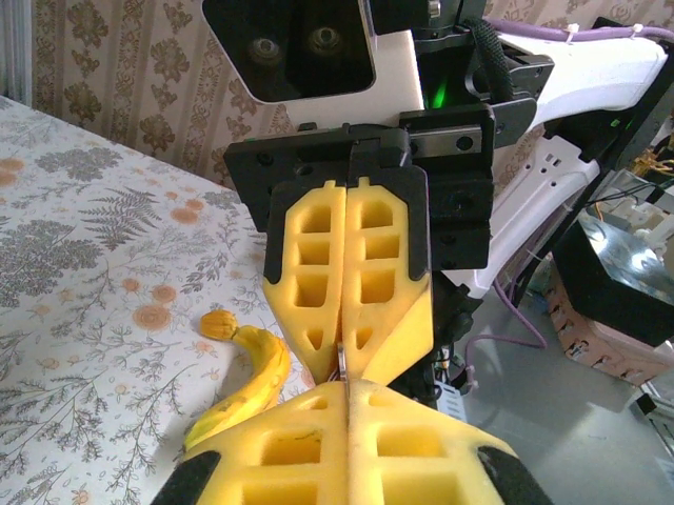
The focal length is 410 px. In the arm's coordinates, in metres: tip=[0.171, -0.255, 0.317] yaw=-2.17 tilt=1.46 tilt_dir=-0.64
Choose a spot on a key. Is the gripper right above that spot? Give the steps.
Key: at (342, 364)
Spot straight below the gripper: below the image
Gap right in the image ≈ 0.001 m
Gap up in the image ≈ 0.018 m
Image right, in the arm's axes = (cos(yaw), sin(yaw)) = (cos(-2.17), sin(-2.17)) = (-0.564, -0.826)
Image up, in the arm's axes = (-sin(yaw), cos(yaw)) = (0.826, -0.564)
Move = gap right * image right + gap up * image up = 0.001 * (-0.564, -0.826) + 0.018 * (0.826, -0.564) = (0.014, -0.011) m
Target = tip + move = (0.171, -0.255) + (0.014, -0.011) = (0.185, -0.266) m
Distance to move = sqrt(0.014^2 + (-0.011)^2) = 0.018 m
Lined up (within 0.02 m)? 0.018 < 0.02, so yes
